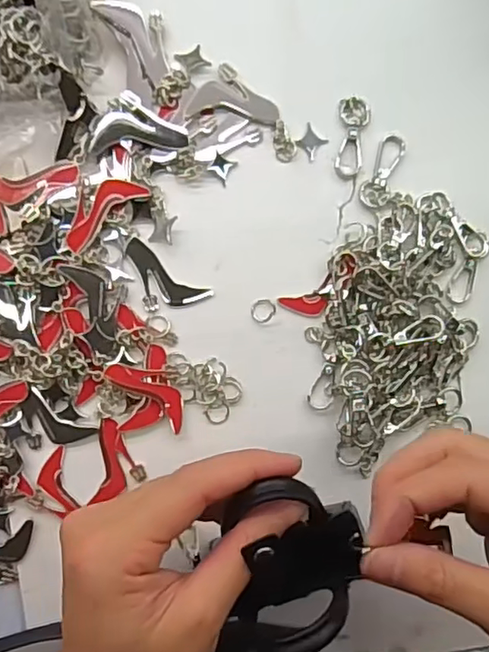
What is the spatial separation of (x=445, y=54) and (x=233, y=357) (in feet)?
0.642

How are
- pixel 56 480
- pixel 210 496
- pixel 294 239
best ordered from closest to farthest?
pixel 210 496 → pixel 56 480 → pixel 294 239

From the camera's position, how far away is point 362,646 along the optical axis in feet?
0.952

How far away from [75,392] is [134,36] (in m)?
0.173

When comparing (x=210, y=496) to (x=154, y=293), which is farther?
(x=154, y=293)

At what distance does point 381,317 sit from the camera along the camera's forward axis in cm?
30.0

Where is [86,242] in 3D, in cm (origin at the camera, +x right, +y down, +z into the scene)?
(-7.7, -3.8, 29.5)

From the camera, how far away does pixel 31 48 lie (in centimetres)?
28.3

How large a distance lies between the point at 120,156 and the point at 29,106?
44 mm

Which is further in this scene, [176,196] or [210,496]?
[176,196]

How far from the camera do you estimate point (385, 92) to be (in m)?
0.325

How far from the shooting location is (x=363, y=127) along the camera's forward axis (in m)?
0.321

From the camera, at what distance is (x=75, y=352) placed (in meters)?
0.289

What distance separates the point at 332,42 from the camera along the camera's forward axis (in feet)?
1.068

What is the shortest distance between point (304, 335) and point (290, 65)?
0.137 meters

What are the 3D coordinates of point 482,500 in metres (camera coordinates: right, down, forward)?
(0.083, 0.061, 0.192)

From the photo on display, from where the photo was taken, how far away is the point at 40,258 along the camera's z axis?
29.0 cm

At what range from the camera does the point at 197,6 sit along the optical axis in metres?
0.321

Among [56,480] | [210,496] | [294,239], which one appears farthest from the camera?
[294,239]

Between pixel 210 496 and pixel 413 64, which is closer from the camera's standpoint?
pixel 210 496

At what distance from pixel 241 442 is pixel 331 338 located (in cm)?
7.2

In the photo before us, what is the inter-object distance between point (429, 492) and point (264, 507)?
6.0cm

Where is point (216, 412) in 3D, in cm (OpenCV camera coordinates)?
(-1.5, 4.7, 29.7)
